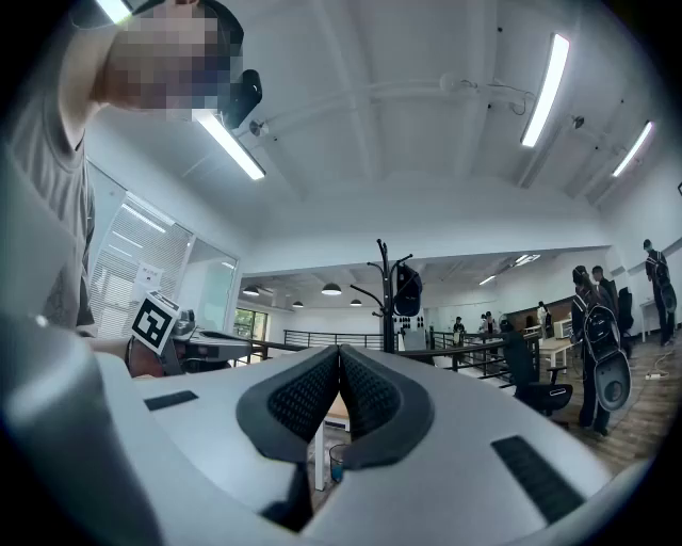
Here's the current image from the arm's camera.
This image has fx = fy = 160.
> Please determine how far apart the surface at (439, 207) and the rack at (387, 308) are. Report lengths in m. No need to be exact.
2.2 meters.
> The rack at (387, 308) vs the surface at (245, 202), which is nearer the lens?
The rack at (387, 308).
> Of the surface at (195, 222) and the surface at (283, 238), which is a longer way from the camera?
The surface at (283, 238).
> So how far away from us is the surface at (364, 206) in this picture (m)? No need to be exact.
2.5 meters.
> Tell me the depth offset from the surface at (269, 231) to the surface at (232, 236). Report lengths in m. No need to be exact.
-0.4 meters.
